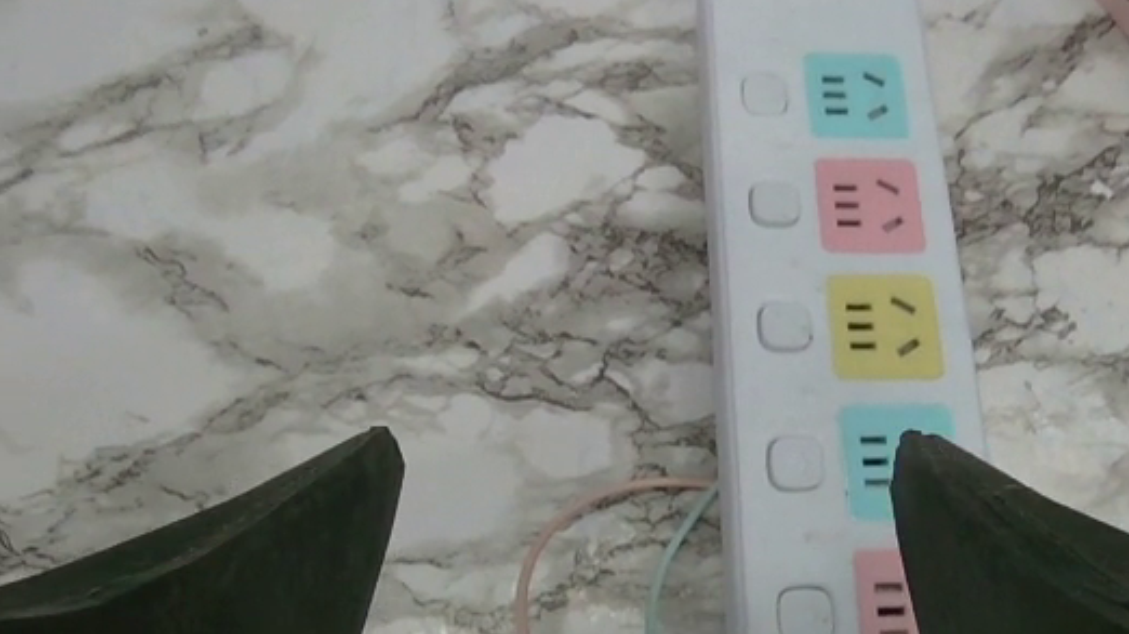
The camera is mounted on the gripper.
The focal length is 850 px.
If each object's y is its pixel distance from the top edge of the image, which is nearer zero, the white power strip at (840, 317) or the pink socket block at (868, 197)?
the pink socket block
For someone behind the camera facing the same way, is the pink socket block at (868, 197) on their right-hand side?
yes
